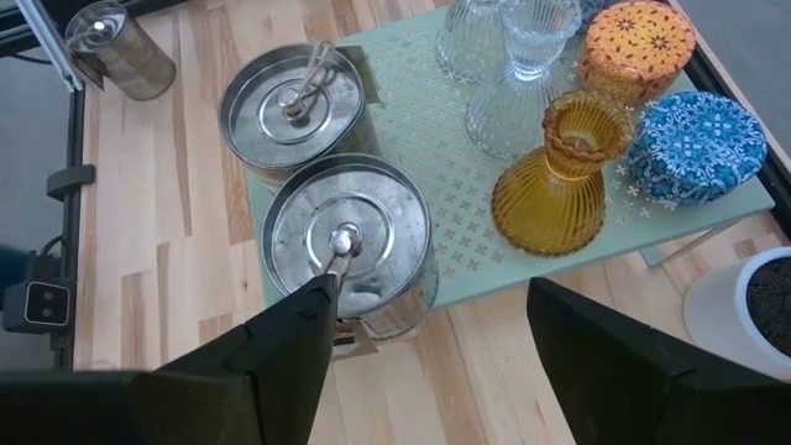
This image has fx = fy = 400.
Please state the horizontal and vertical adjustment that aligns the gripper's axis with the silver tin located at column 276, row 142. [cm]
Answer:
7.0 left; 2.3 up
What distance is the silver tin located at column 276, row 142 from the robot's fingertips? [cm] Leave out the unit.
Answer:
12.9
